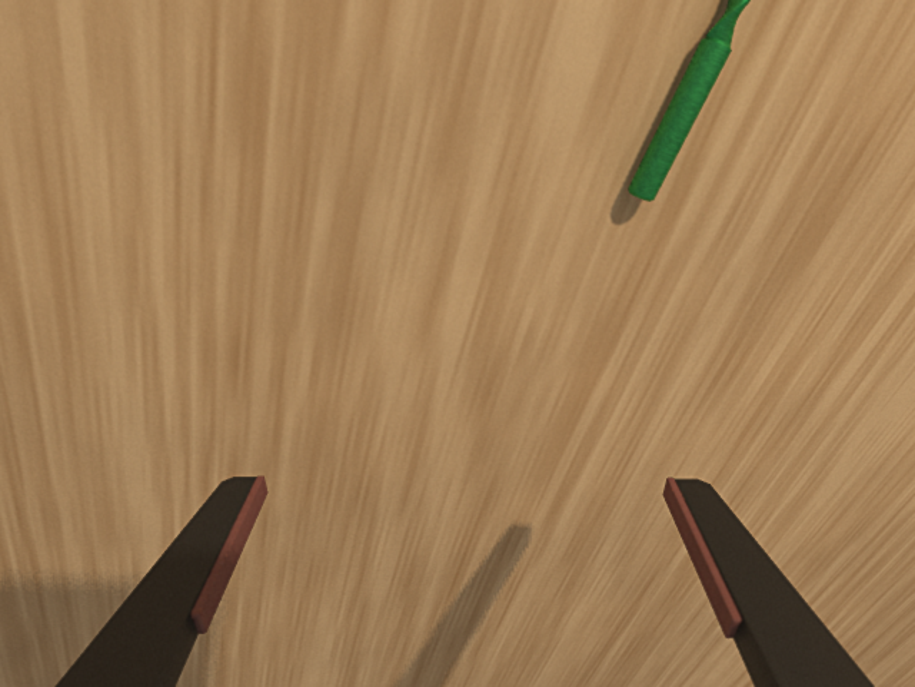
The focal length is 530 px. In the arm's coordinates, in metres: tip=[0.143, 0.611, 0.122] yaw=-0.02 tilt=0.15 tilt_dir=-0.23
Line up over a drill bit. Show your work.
Drill bit: pixel (686, 103)
Spot straight below the gripper: (446, 396)
Gap right in the picture ≈ 0.043 m
Gap up in the picture ≈ 0.063 m
Picture right, in the arm's axes = (cos(yaw), sin(yaw)) = (cos(-0.02), sin(-0.02)) = (1.000, -0.020)
Picture up, in the arm's axes = (-sin(yaw), cos(yaw)) = (0.020, 1.000)
Move = gap right × picture right + gap up × picture up = 0.043 × (1.000, -0.020) + 0.063 × (0.020, 1.000) = (0.044, 0.062) m
New position = tip + move = (0.143, 0.611) + (0.044, 0.062) = (0.187, 0.673) m
Length of the move = √(0.044² + 0.062²) = 0.076 m
Lined up already (within 0.02 m)? 0.076 ≥ 0.02, so no
